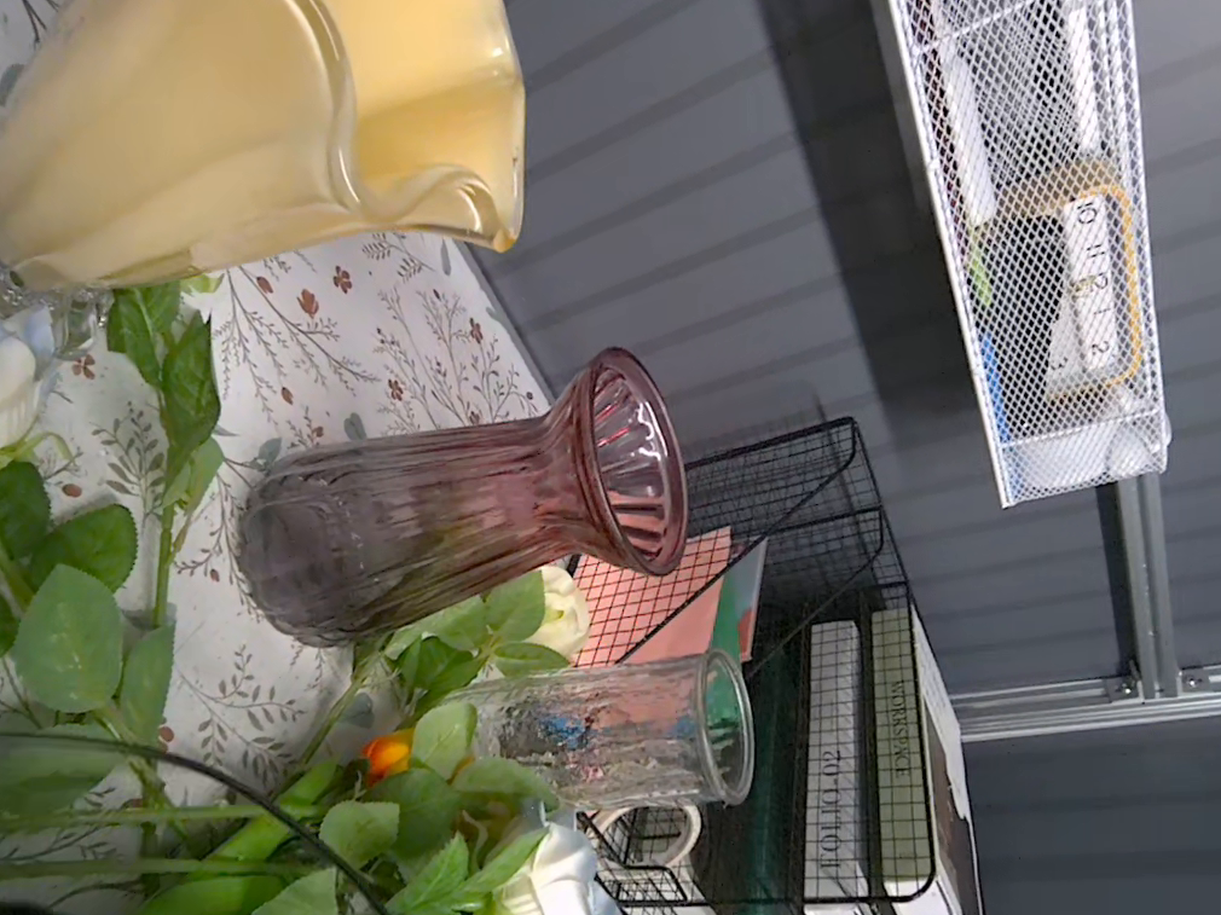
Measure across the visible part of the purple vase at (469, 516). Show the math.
True span: about 22.6 cm
Endpoints: (249, 589), (676, 448)
Span in pixels = sqrt((676 - 249)^2 + (589 - 448)^2) = 450 px
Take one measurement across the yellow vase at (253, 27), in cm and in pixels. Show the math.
True span: about 14.9 cm
Endpoints: (40, 47), (502, 5)
Span in pixels = sqrt((502 - 40)^2 + (47 - 5)^2) = 464 px
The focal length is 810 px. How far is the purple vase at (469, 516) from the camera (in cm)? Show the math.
Depth = focal length * true span / span in pixels = 810 * 22.6 / 450 = 40.7 cm
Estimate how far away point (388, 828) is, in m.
0.37
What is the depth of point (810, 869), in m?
0.63
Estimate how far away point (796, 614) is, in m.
0.85
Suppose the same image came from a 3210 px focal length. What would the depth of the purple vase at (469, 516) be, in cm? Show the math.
Depth = focal length * true span / span in pixels = 3210 * 22.6 / 450 = 161.2 cm
